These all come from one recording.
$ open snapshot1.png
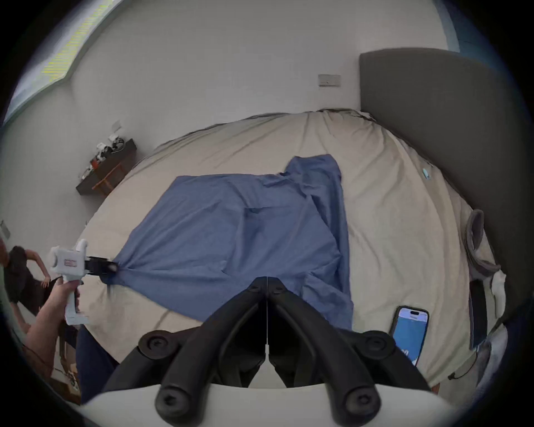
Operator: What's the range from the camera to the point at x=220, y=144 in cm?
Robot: 79.0 cm
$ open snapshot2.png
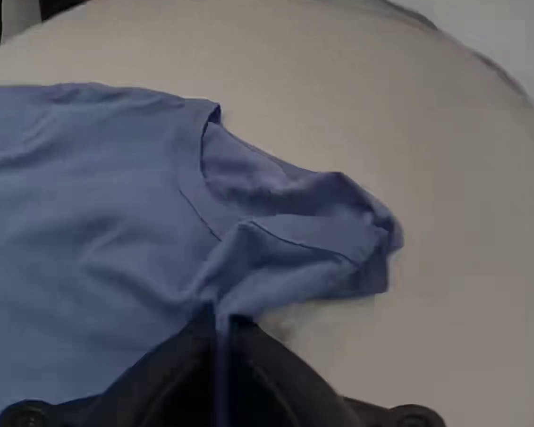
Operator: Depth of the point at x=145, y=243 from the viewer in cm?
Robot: 13.8 cm
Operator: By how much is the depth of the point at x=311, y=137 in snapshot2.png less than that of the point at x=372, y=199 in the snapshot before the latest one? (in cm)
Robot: 13.0 cm
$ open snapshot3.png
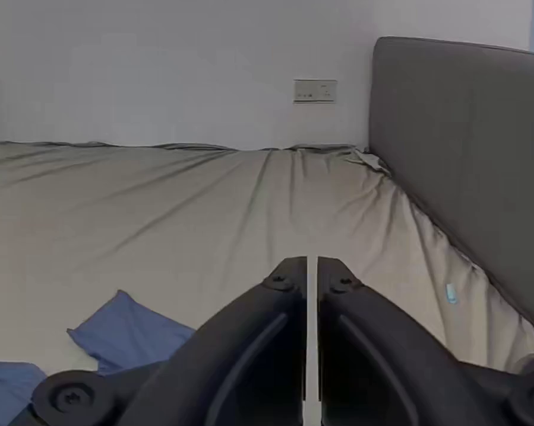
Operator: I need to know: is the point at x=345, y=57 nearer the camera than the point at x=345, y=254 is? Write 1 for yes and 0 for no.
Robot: 0
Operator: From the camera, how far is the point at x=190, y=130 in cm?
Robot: 139.7 cm
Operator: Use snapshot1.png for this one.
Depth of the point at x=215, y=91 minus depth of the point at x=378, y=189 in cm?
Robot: 61.3 cm
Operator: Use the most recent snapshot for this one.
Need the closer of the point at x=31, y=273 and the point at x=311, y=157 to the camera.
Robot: The point at x=31, y=273
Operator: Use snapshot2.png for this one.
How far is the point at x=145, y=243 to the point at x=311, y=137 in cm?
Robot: 15.0 cm
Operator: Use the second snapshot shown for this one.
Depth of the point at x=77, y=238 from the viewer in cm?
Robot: 13.3 cm
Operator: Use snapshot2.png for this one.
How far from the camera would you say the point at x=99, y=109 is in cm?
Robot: 17.7 cm
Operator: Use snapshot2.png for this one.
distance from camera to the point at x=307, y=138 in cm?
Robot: 21.0 cm
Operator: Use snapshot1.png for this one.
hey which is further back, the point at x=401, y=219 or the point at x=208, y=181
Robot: The point at x=208, y=181
